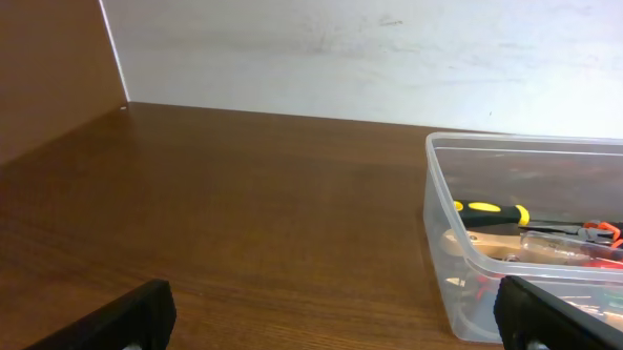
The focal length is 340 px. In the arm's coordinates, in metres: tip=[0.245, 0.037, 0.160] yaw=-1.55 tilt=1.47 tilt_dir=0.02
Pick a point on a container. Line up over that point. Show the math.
Container: pixel (592, 179)
Spot straight below the gripper: below the picture
Gap right in the picture ≈ 0.292 m
Gap up in the picture ≈ 0.265 m
Picture right, in the arm's axes = (cos(yaw), sin(yaw)) = (cos(-1.55), sin(-1.55)) = (0.021, -1.000)
Picture up, in the arm's axes = (-sin(yaw), cos(yaw)) = (1.000, 0.021)
Move = gap right × picture right + gap up × picture up = 0.292 × (0.021, -1.000) + 0.265 × (1.000, 0.021) = (0.271, -0.286) m
Goal = tip + move = (0.245, 0.037) + (0.271, -0.286) = (0.516, -0.249) m
Distance to move = √(0.271² + (-0.286)²) = 0.394 m
Lined up already (within 0.02 m)? 0.394 ≥ 0.02, so no
